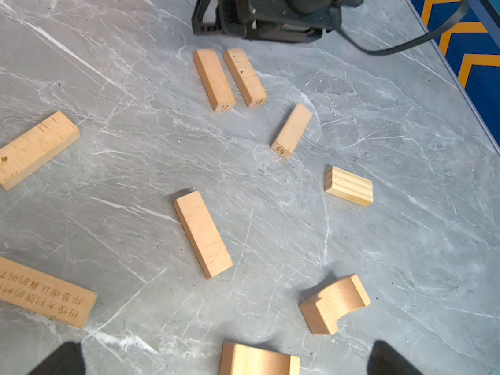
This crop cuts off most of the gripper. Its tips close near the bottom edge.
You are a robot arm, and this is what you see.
in-plane offset from the gripper's centerline to the grooved slab near (44,142)	0.155 m to the left, 0.006 m up
estimated depth of the grooved slab near (44,142)	0.258 m
